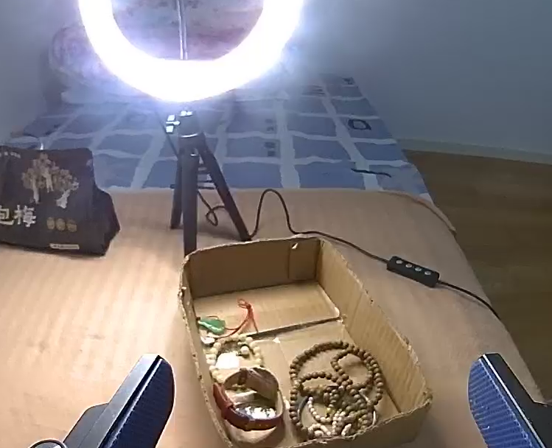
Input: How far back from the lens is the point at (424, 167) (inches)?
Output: 68.9
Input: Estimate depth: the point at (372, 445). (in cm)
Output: 32.9
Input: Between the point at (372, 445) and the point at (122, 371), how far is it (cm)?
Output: 25.0
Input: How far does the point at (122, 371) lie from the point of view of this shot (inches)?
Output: 16.5
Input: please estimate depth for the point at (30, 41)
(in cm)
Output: 107.7
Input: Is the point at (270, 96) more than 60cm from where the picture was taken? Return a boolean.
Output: True
